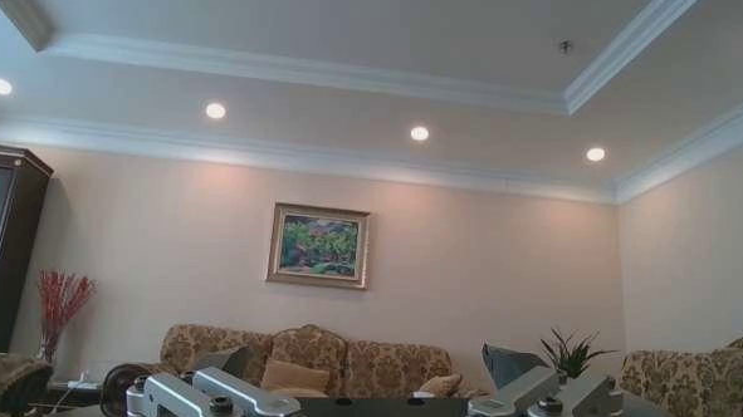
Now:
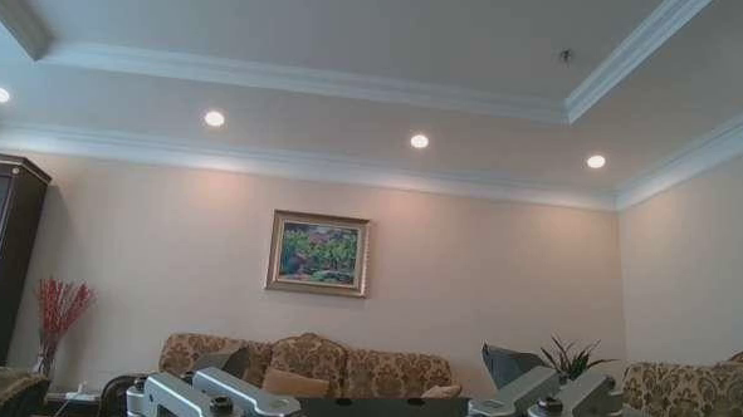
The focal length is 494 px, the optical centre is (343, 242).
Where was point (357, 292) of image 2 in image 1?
[358, 284]
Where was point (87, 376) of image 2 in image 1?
[89, 365]
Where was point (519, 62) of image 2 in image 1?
[519, 52]
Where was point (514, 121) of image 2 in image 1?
[514, 112]
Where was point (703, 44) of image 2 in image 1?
[702, 33]
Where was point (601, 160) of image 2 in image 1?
[601, 153]
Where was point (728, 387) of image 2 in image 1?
[726, 372]
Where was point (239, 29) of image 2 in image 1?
[240, 20]
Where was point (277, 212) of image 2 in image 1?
[277, 205]
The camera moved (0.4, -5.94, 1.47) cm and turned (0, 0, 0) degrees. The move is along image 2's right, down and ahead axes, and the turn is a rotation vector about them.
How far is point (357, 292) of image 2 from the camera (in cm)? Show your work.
Match in image 1: (358, 284)
Lens distortion: small
Corrected for the turn = (358, 284) rotated by (0, 0, 0) degrees = (358, 284)
Shift in y = 284 - 292 = -8 px, too small to triangulate
Estimated depth ≈ 391.6 cm
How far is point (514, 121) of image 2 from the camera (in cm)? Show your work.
Match in image 1: (514, 112)
Lens distortion: small
Corrected for the turn = (514, 112) rotated by (0, 0, 0) degrees = (514, 112)
Shift in y = 112 - 121 = -9 px, too small to triangulate
Estimated depth ≈ 336.8 cm
